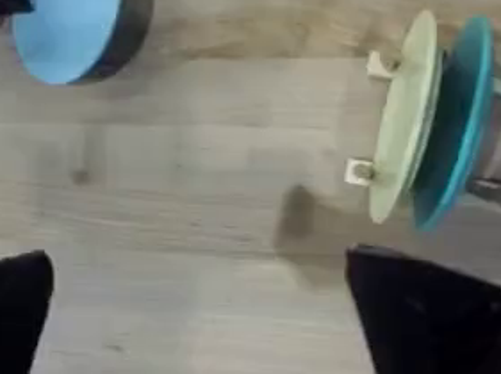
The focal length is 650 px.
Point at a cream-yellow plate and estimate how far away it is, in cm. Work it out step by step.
Pixel: (410, 100)
Edge pixels: (380, 221), (433, 16)
Size in pixels = sqrt((433 - 380)^2 + (221 - 16)^2) = 212 px
Real size: about 10.4 cm
Depth = focal length * real size / size in pixels = 650 * 10.4 / 212 = 31.9 cm
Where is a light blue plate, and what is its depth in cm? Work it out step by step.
Pixel: (466, 79)
Edge pixels: (431, 228), (486, 20)
Size in pixels = sqrt((486 - 431)^2 + (228 - 20)^2) = 215 px
Real size: about 10.1 cm
Depth = focal length * real size / size in pixels = 650 * 10.1 / 215 = 30.5 cm
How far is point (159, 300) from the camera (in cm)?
47.2
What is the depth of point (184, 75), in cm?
45.4
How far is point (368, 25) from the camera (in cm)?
41.4
